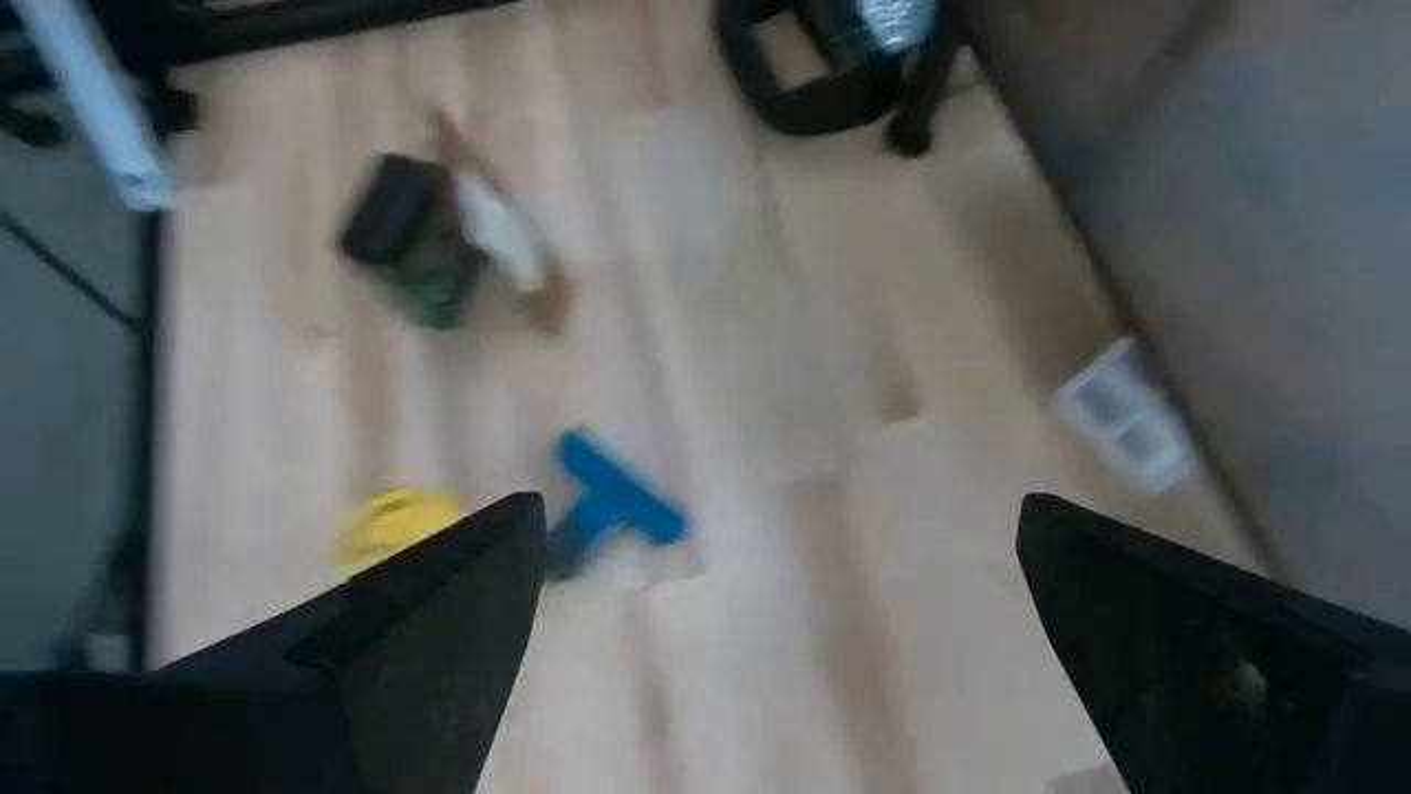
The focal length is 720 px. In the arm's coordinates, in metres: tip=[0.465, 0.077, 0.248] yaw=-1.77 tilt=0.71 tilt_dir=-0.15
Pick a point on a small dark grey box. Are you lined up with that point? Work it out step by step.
Small dark grey box: at (395, 210)
Going straight down, the gripper lands at: (762, 617)
Offset right in the picture ≈ -0.169 m
Offset up in the picture ≈ 0.175 m
Picture right, in the arm's axes = (cos(yaw), sin(yaw)) = (cos(-1.77), sin(-1.77)) = (-0.198, -0.980)
Picture up, in the arm's axes = (-sin(yaw), cos(yaw)) = (0.980, -0.198)
Move = offset right * picture right + offset up * picture up = -0.169 * (-0.198, -0.980) + 0.175 * (0.980, -0.198) = (0.205, 0.131) m
Goal = tip + move = (0.465, 0.077) + (0.205, 0.131) = (0.670, 0.208) m
Length of the move = sqrt(0.205^2 + 0.131^2) = 0.243 m
Lined up (within 0.02 m)? 0.243 >= 0.02, so no
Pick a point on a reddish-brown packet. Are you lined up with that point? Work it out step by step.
Reddish-brown packet: at (505, 239)
Going straight down, the gripper lands at: (762, 617)
Offset right in the picture ≈ -0.117 m
Offset up in the picture ≈ 0.162 m
Picture right, in the arm's axes = (cos(yaw), sin(yaw)) = (cos(-1.77), sin(-1.77)) = (-0.198, -0.980)
Picture up, in the arm's axes = (-sin(yaw), cos(yaw)) = (0.980, -0.198)
Move = offset right * picture right + offset up * picture up = -0.117 * (-0.198, -0.980) + 0.162 * (0.980, -0.198) = (0.182, 0.083) m
Goal = tip + move = (0.465, 0.077) + (0.182, 0.083) = (0.647, 0.160) m
Length of the move = sqrt(0.182^2 + 0.083^2) = 0.200 m
Lined up (within 0.02 m)? 0.200 >= 0.02, so no
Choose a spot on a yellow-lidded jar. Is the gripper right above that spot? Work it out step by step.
Yellow-lidded jar: at (397, 526)
Going straight down, the gripper lands at: (762, 617)
Offset right in the picture ≈ -0.132 m
Offset up in the picture ≈ 0.024 m
Picture right, in the arm's axes = (cos(yaw), sin(yaw)) = (cos(-1.77), sin(-1.77)) = (-0.198, -0.980)
Picture up, in the arm's axes = (-sin(yaw), cos(yaw)) = (0.980, -0.198)
Move = offset right * picture right + offset up * picture up = -0.132 * (-0.198, -0.980) + 0.024 * (0.980, -0.198) = (0.050, 0.125) m
Goal = tip + move = (0.465, 0.077) + (0.050, 0.125) = (0.515, 0.202) m
Length of the move = sqrt(0.050^2 + 0.125^2) = 0.135 m
Lined up (within 0.02 m)? 0.135 >= 0.02, so no
